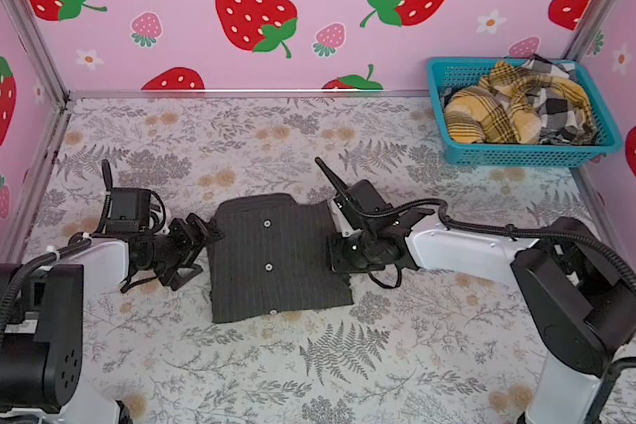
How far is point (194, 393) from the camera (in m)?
0.821
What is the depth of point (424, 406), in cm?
80.5
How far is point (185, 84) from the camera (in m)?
1.258
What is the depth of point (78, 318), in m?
0.508
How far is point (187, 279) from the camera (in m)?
0.919
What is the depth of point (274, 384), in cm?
82.9
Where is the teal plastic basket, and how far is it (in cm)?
(446, 74), 117.9 cm
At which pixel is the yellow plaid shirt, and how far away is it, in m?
(504, 105), 1.081 m
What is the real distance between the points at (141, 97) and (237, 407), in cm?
73.0
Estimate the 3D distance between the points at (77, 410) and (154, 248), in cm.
28.9
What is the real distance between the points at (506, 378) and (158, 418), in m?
0.556
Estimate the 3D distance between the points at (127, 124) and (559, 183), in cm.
94.5
